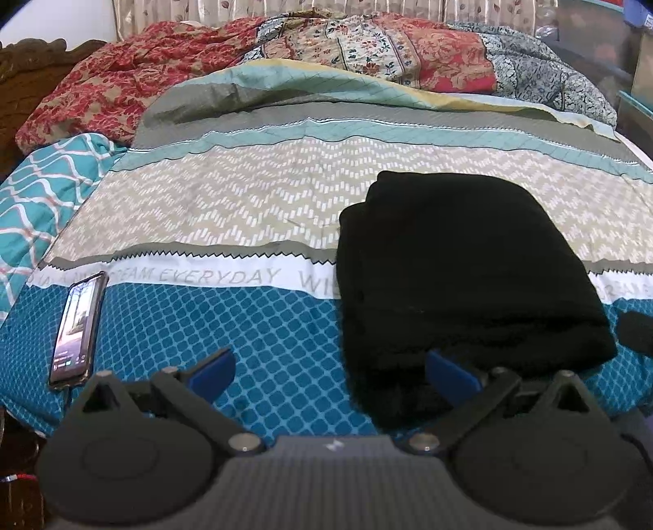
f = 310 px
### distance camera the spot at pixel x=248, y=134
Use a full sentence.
Measured from the camera, the spot at pixel x=248, y=134 is 54.4 centimetres away.

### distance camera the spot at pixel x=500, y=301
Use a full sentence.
Measured from the camera, the spot at pixel x=500, y=301 is 18.2 centimetres away.

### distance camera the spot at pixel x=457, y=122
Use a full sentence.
Measured from the camera, the spot at pixel x=457, y=122 is 53.5 centimetres away.

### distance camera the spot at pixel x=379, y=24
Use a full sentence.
Measured from the camera, the spot at pixel x=379, y=24 is 67.4 centimetres away.

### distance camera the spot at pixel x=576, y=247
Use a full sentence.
Measured from the camera, the spot at pixel x=576, y=247 is 29.2 centimetres away.

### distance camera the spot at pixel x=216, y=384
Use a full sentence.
Measured from the camera, the spot at pixel x=216, y=384 is 11.6 centimetres away.

